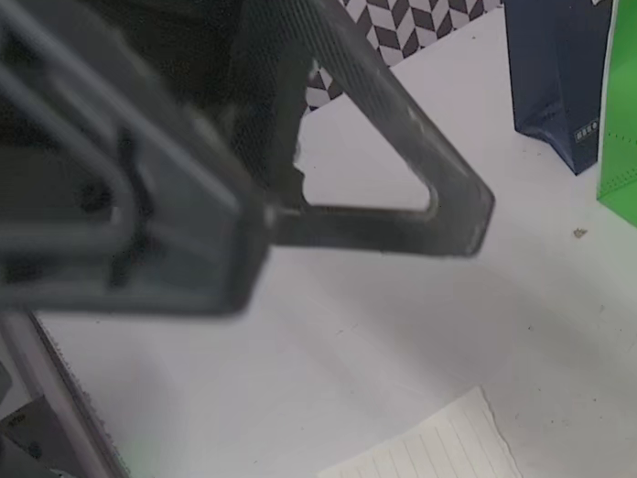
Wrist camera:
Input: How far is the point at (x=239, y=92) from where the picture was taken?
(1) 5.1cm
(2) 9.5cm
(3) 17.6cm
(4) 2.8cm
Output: (3) 17.6cm
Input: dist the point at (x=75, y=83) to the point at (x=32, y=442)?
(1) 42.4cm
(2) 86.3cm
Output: (1) 42.4cm
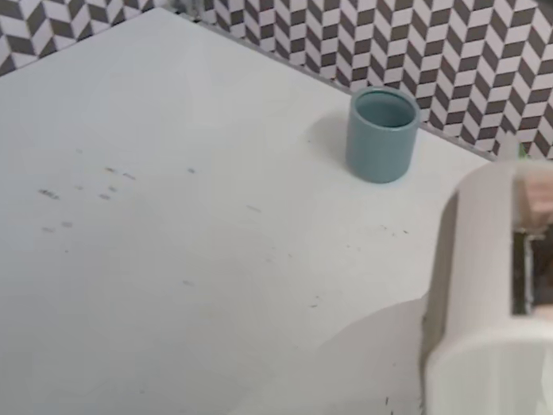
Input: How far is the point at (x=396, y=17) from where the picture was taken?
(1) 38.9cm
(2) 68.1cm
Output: (2) 68.1cm
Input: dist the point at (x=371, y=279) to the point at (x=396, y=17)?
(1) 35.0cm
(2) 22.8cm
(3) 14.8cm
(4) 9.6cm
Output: (1) 35.0cm
